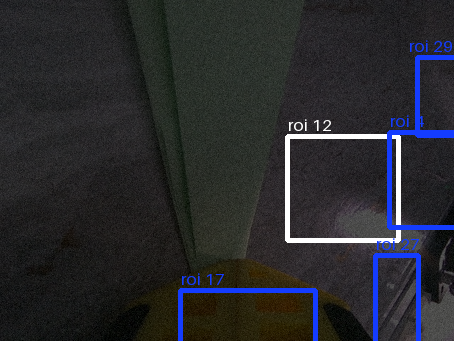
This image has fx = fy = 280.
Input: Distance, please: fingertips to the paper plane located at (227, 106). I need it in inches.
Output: 2.2 inches
